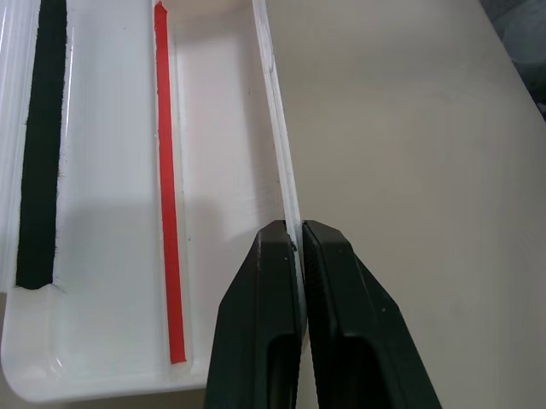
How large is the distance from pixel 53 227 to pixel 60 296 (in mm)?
25

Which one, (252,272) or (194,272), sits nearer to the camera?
(252,272)

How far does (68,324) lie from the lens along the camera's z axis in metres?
0.110

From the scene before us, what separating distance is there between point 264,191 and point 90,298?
6.9 cm

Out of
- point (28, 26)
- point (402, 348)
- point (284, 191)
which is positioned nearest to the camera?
point (402, 348)

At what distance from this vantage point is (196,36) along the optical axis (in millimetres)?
150

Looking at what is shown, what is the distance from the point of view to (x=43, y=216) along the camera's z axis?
0.385 feet

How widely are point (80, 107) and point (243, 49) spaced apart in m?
0.072

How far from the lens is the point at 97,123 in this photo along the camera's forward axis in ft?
0.434

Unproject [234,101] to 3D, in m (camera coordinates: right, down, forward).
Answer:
(-0.016, -0.043, 0.138)

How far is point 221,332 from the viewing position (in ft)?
0.197

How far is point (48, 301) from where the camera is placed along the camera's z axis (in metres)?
0.112

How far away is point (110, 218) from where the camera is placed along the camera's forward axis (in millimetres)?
120

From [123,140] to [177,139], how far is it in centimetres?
2.1

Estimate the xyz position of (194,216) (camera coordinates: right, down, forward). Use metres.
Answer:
(-0.028, 0.004, 0.121)

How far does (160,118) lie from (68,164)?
1.52 inches

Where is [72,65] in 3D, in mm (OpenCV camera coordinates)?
(-85, -60, 140)

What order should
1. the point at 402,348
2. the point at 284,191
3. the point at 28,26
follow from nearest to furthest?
the point at 402,348
the point at 284,191
the point at 28,26

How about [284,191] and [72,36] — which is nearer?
[284,191]

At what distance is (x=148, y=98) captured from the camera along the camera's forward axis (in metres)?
0.138

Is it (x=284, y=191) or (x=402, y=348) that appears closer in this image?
(x=402, y=348)

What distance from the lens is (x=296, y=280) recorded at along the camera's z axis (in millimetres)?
67

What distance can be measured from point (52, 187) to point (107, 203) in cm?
2.1
